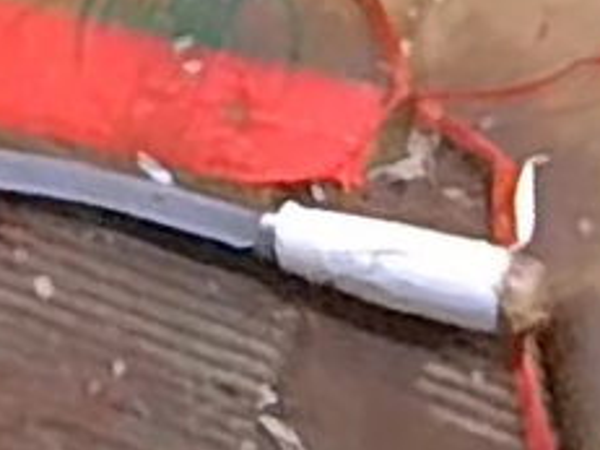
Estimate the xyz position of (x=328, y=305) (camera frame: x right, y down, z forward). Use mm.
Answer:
(9, 27, 571)

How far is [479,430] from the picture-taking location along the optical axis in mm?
560

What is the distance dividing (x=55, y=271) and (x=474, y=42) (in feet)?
0.531

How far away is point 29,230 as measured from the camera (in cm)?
57.7

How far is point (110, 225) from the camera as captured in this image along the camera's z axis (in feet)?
1.894

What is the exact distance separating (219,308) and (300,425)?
4.7cm

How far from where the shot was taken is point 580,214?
1.897 ft

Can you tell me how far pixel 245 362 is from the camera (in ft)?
1.865

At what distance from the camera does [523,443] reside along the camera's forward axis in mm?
557

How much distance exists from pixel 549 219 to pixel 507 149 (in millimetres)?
27

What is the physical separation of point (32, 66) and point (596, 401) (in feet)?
0.718

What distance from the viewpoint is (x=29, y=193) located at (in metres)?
0.576

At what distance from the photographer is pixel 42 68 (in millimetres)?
586

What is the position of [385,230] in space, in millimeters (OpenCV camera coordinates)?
(28, 2, 559)

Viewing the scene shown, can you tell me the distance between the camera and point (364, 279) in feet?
1.815

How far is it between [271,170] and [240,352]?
0.203 feet

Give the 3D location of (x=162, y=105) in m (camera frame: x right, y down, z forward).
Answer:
(-0.047, -0.040, 0.584)
